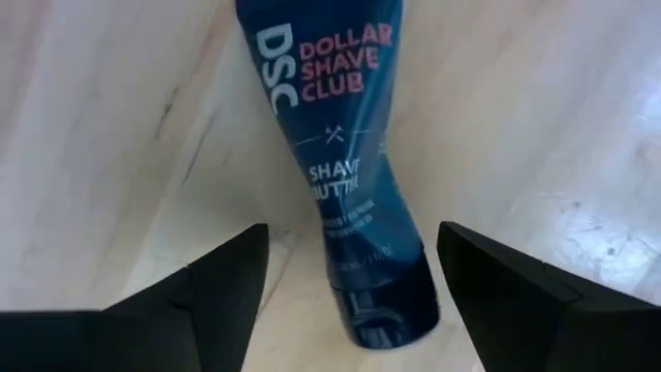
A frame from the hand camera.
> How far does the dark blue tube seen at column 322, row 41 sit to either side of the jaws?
Around 12 mm to the left.
